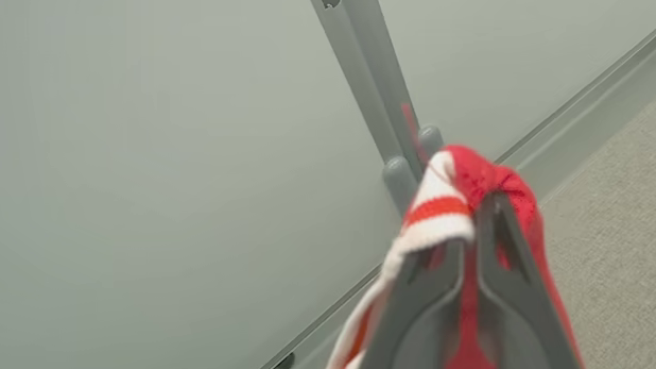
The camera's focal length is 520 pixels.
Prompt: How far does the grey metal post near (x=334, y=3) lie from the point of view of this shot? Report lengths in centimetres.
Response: 53.9 cm

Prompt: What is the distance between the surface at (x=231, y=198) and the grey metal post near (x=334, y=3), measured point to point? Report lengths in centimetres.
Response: 23.2 cm

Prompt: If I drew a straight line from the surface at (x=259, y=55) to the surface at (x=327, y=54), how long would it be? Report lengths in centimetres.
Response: 7.5 cm

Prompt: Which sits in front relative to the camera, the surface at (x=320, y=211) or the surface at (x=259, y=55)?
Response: the surface at (x=259, y=55)

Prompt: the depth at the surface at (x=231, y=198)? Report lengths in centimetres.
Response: 59.4 cm

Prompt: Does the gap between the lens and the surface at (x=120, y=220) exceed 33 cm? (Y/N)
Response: Y

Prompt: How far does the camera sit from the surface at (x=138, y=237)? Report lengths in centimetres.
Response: 56.1 cm

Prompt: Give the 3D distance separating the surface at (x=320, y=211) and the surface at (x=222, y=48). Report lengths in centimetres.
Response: 24.4 cm

